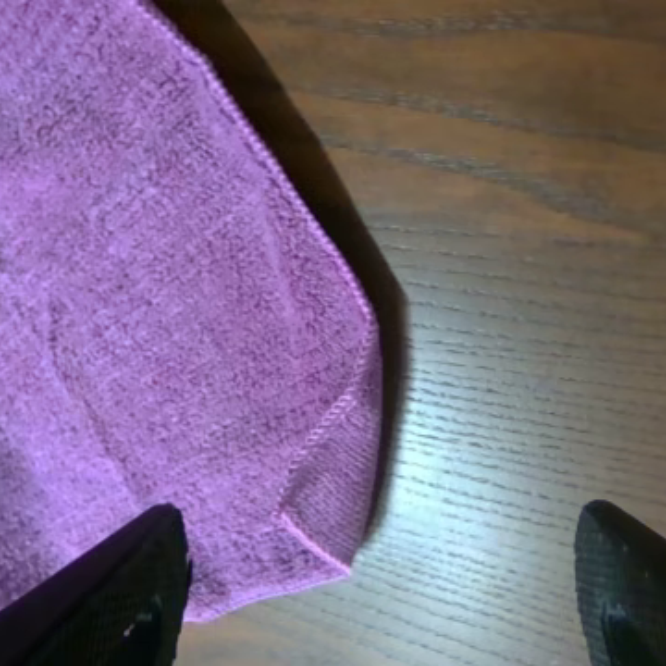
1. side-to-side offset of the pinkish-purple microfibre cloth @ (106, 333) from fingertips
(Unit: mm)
left 106 mm
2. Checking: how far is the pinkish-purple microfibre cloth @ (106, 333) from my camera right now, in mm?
about 235 mm
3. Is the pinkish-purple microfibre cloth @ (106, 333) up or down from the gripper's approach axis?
down
